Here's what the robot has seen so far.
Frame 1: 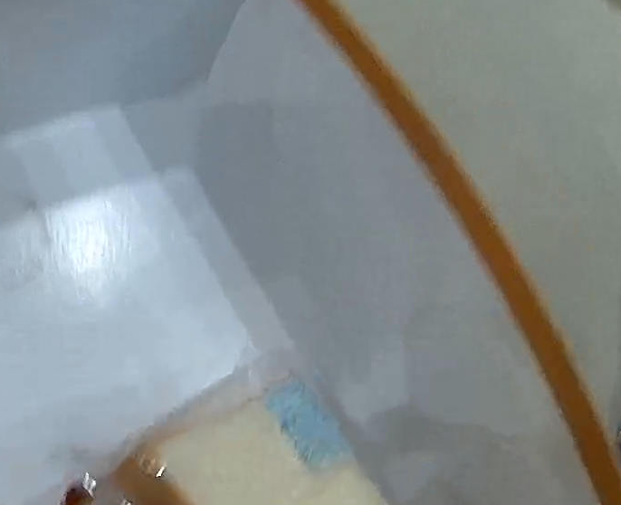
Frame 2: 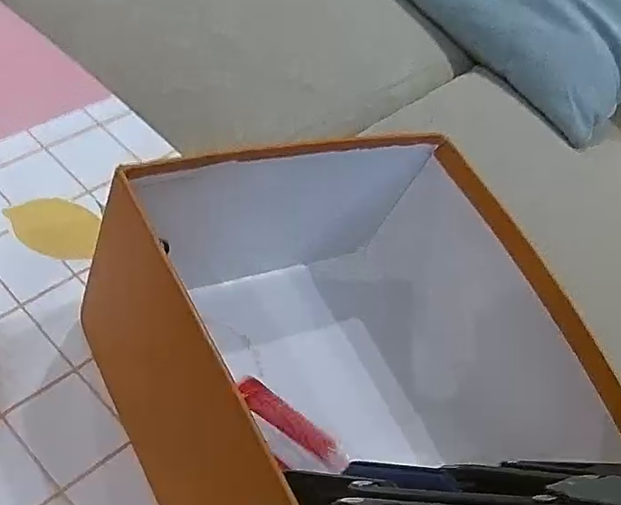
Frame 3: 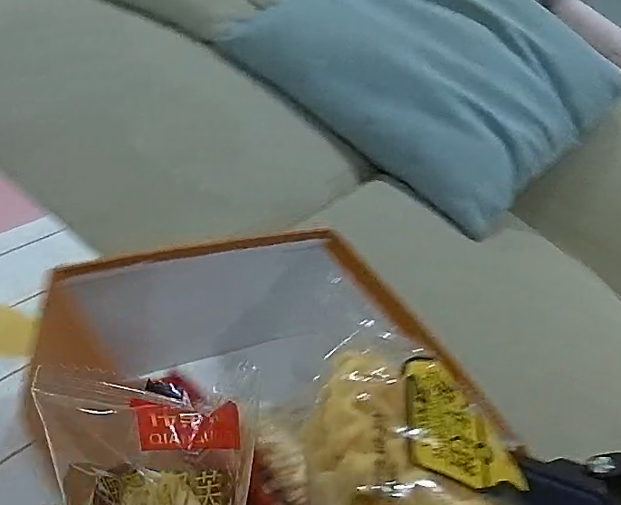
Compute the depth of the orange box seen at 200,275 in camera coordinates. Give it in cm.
Looks like 39.2 centimetres.
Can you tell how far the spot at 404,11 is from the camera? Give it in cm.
Roughly 89.8 centimetres from the viewpoint.
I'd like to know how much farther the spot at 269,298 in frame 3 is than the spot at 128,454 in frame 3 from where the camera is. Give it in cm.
That's about 33.0 centimetres.
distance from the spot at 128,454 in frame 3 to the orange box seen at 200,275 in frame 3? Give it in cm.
It comes to 26.5 centimetres.
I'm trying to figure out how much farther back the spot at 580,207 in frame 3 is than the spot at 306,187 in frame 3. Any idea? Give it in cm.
Around 22.1 centimetres, I think.
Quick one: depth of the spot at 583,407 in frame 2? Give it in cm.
Roughly 34.4 centimetres from the viewpoint.
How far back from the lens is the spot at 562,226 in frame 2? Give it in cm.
It's 59.1 centimetres away.
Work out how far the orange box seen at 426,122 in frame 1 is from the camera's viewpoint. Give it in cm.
26.5 centimetres.
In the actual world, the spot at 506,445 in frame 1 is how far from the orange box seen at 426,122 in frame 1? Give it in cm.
Around 13.6 centimetres.
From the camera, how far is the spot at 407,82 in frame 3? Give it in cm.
Maybe 82.3 centimetres.
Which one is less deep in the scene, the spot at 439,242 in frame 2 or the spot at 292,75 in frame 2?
The closer one is the spot at 439,242 in frame 2.
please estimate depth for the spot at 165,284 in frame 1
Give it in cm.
30.6 centimetres or so.
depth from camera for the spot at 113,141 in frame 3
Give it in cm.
Its depth is about 65.1 centimetres.
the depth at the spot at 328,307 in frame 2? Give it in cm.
Close to 42.5 centimetres.
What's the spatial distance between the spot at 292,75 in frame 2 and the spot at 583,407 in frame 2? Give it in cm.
37.0 centimetres or so.
